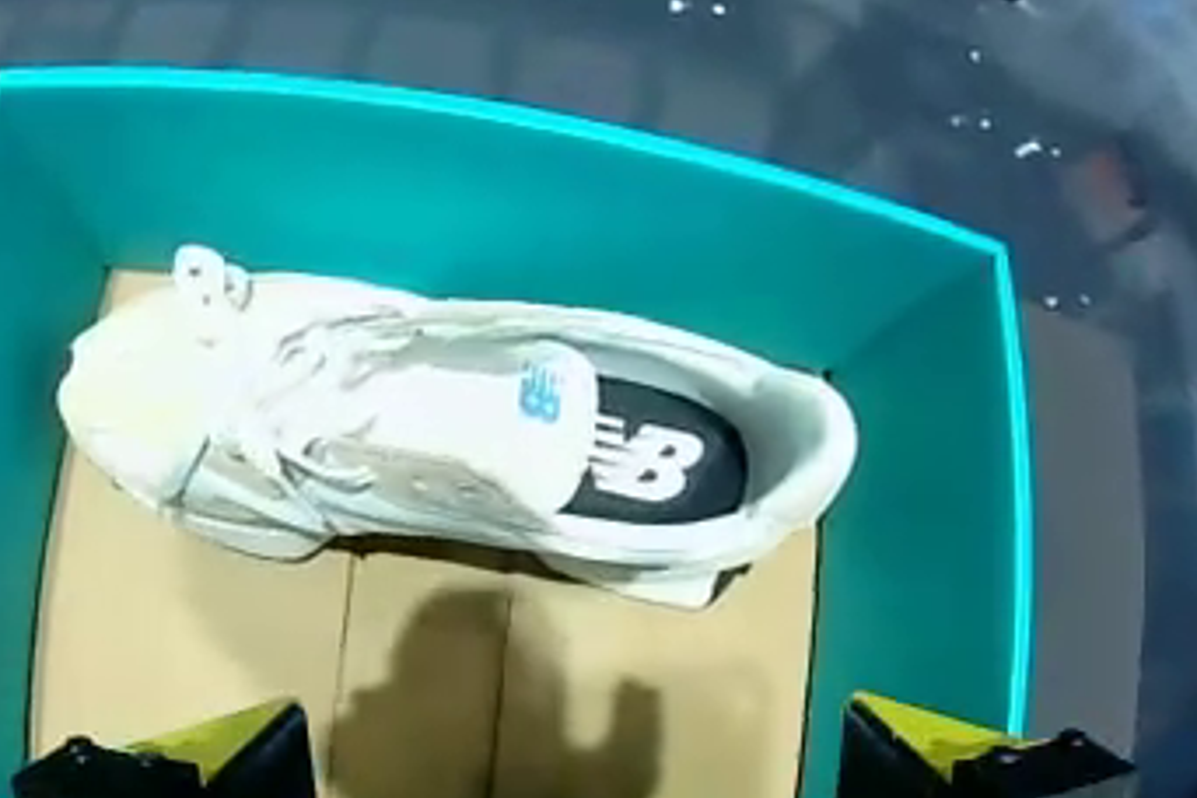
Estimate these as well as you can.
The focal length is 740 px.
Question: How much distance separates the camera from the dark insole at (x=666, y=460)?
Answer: Estimated at 28.3 centimeters.

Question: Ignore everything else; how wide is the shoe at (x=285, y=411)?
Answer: I'd estimate 7.3 centimeters.

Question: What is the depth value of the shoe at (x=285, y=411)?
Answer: Its depth is about 21.2 centimeters.

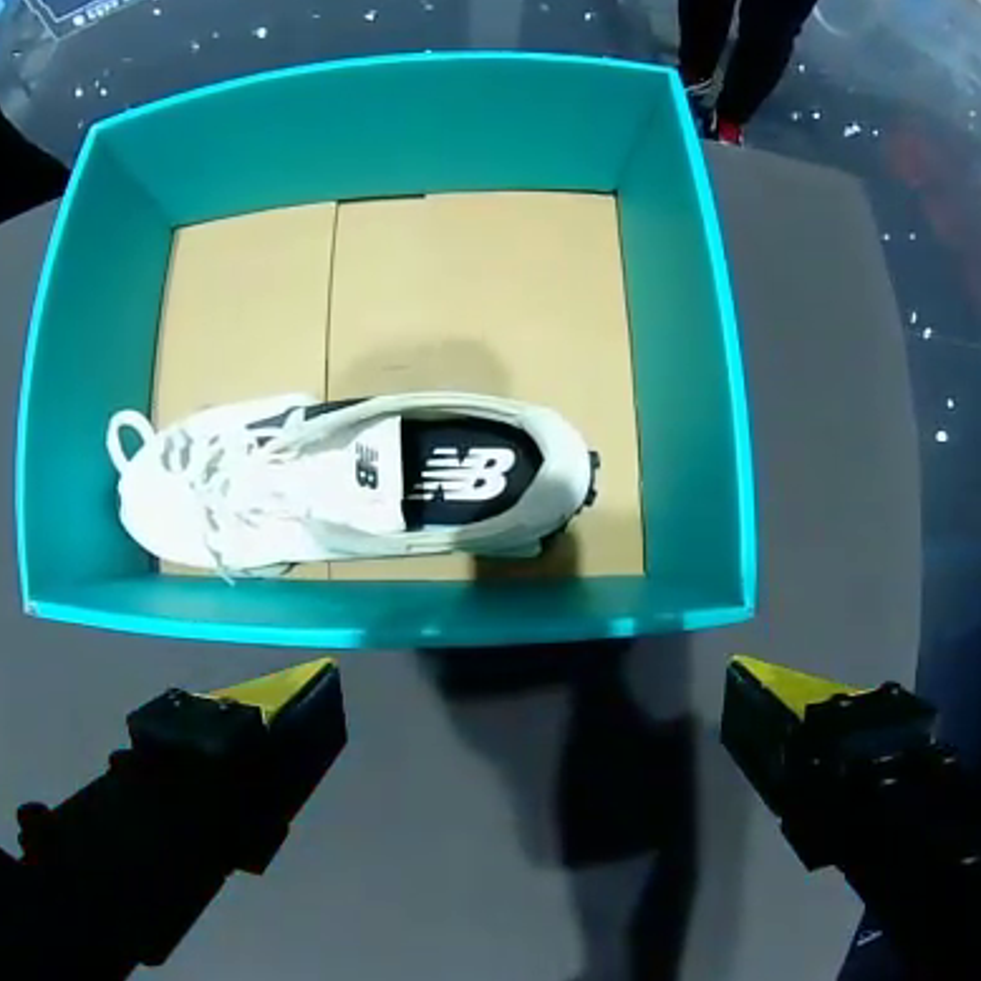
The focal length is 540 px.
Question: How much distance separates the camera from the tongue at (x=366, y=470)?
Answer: Estimated at 24.0 centimeters.

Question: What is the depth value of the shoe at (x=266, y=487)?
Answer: Its depth is about 24.0 centimeters.

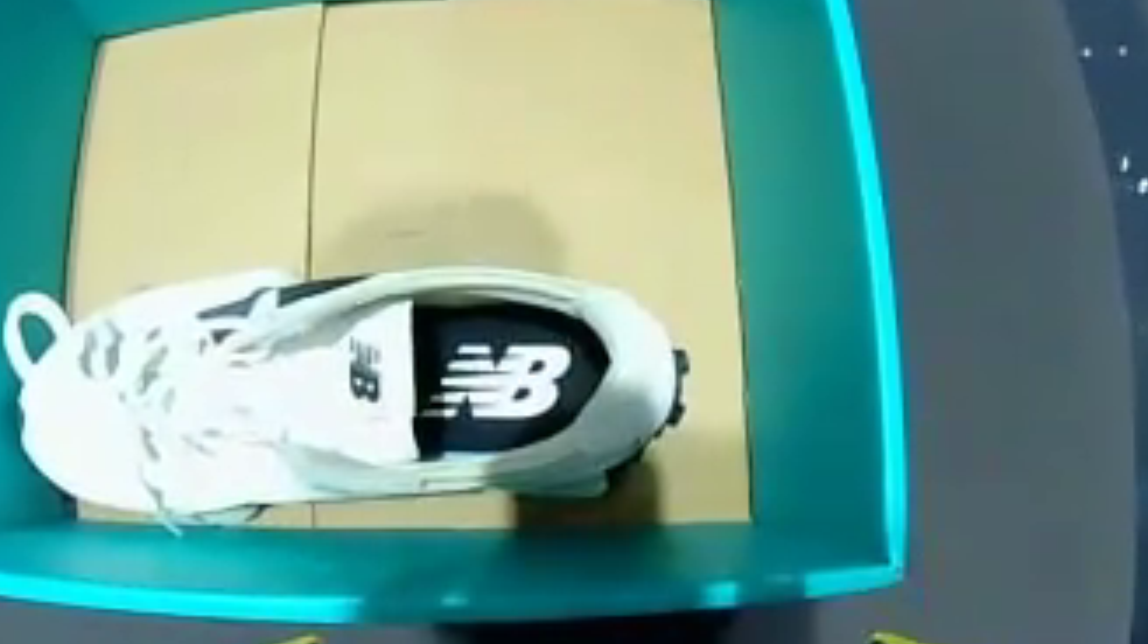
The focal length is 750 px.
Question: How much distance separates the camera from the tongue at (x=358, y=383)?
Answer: Estimated at 23.9 centimeters.

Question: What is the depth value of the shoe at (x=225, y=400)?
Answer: Its depth is about 24.0 centimeters.

